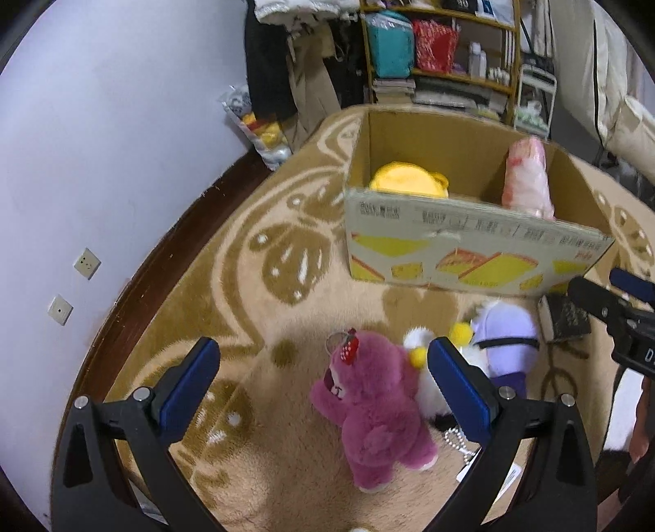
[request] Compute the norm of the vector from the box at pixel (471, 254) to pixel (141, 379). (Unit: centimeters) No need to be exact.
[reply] 34 cm
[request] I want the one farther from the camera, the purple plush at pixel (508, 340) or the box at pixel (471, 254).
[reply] the box
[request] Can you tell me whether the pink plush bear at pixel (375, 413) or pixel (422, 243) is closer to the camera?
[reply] the pink plush bear at pixel (375, 413)
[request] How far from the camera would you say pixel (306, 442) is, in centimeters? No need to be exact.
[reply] 15 cm
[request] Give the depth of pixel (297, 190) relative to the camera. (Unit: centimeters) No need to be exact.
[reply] 35 cm
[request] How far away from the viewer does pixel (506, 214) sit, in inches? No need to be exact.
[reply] 5 in
